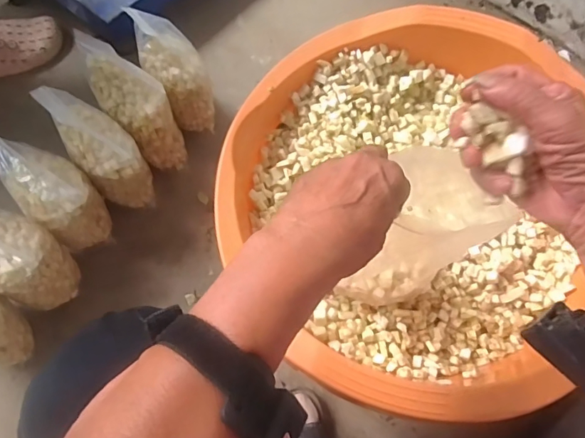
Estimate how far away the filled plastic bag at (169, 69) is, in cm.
72.5
